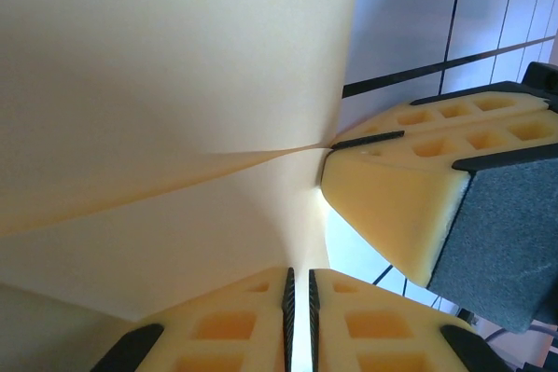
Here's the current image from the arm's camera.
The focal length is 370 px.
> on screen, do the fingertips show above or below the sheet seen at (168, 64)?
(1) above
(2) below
(2)
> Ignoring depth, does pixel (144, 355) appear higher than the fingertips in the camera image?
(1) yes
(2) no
(2)
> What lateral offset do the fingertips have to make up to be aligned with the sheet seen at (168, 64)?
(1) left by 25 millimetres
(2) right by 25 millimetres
(1)
